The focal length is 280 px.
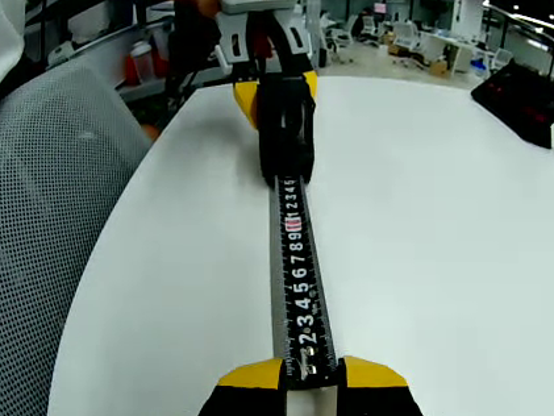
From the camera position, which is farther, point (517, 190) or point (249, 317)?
point (517, 190)

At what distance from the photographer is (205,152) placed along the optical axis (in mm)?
299

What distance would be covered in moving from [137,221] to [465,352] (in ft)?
0.846

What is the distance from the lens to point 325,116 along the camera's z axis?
355mm

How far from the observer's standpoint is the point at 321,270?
0.170 meters

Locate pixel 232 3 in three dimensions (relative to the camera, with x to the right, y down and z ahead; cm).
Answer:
(-5.0, -19.6, 21.3)

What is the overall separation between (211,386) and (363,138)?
0.283m

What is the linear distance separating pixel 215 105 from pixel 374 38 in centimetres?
550.6

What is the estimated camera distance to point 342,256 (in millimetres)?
178

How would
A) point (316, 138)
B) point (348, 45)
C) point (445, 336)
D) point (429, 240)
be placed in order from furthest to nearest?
point (348, 45), point (316, 138), point (429, 240), point (445, 336)

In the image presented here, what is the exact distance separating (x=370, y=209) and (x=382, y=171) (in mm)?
59

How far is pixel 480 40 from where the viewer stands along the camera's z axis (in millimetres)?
3665

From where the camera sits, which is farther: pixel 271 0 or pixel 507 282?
pixel 271 0

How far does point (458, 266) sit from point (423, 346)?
0.070m

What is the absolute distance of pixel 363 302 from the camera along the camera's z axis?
150 millimetres

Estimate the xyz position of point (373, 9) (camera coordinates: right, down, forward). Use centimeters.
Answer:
(181.4, -414.9, 444.4)

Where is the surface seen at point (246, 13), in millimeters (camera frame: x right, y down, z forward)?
(-39, -206, 243)

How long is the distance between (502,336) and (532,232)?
125 mm

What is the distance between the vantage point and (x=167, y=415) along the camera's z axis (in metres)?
0.106

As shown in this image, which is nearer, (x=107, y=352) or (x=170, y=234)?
(x=107, y=352)

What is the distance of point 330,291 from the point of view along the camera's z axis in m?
0.158

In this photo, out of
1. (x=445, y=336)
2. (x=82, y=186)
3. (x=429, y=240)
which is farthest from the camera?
(x=82, y=186)

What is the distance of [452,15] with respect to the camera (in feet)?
12.587
